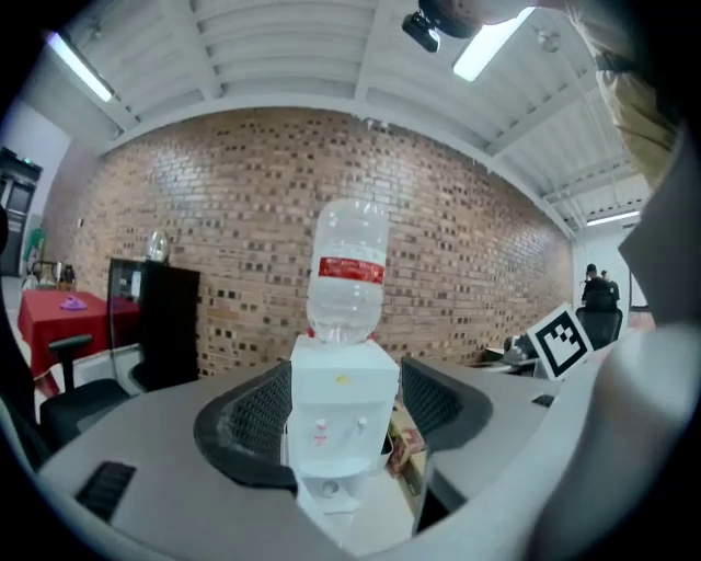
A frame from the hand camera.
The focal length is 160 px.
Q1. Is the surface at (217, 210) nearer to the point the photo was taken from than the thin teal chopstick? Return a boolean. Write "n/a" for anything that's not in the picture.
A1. n/a

